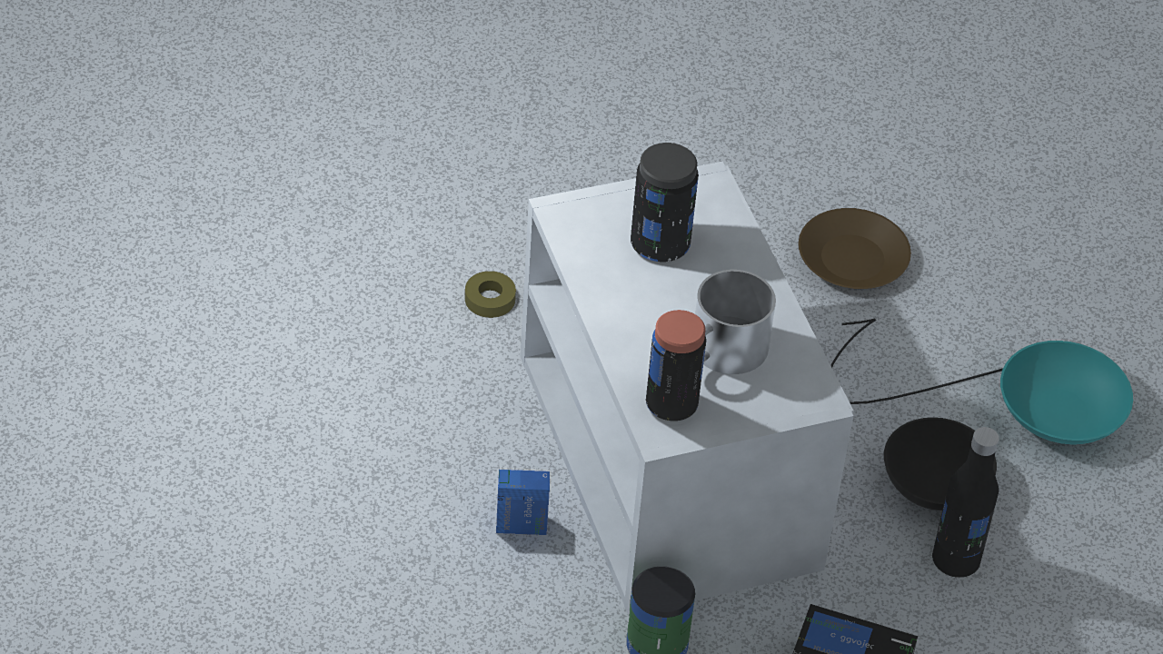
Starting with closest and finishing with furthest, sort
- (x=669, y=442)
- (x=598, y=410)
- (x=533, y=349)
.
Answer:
(x=669, y=442) < (x=598, y=410) < (x=533, y=349)

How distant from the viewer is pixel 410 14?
4056 mm

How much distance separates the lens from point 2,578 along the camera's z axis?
10.919 ft

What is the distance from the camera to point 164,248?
3712 mm

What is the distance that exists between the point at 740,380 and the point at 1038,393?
0.57 m

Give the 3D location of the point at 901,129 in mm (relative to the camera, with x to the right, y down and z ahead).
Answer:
(455, -281, 3945)

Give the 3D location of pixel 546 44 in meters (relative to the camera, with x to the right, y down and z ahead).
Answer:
(-0.051, -0.410, 4.029)

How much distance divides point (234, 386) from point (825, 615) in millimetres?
825

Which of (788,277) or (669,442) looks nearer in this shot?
(669,442)

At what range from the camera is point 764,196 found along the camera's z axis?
12.593 ft

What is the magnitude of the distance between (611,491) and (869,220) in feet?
2.00

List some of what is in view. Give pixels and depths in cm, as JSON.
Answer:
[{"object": "bowl", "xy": [1066, 391], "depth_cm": 361.6}]

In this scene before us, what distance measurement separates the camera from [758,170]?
387.3 centimetres

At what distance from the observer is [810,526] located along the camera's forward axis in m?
3.32

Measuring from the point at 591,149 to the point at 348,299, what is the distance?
0.44 metres

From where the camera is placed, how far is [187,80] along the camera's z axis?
3937mm

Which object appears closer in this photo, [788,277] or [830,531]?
[830,531]

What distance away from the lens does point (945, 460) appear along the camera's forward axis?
3523 mm
